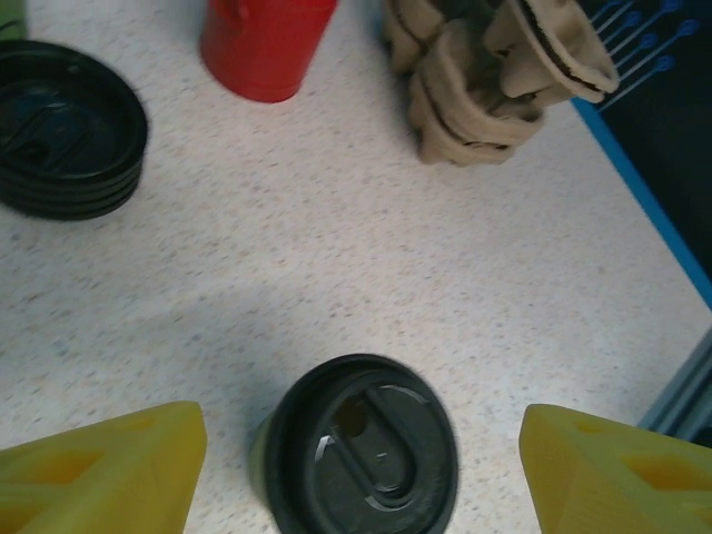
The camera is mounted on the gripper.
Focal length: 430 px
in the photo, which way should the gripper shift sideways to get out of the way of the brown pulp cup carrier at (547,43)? left
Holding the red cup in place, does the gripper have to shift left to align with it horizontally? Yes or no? yes
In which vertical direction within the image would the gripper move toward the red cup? up
